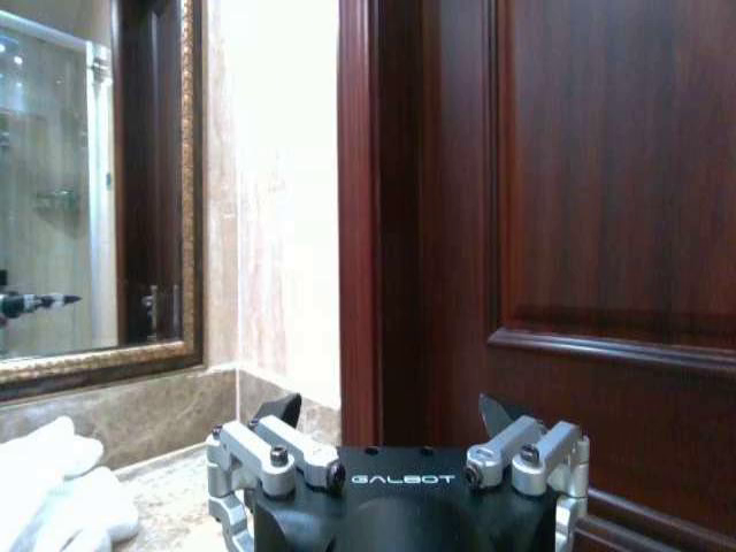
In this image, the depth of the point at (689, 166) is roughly 0.386 meters.
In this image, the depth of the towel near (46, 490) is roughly 0.456 meters.
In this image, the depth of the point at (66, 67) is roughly 1.934 meters.
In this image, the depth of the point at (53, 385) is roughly 0.630 meters.
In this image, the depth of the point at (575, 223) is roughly 0.463 meters.
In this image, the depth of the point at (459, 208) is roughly 0.575 meters.
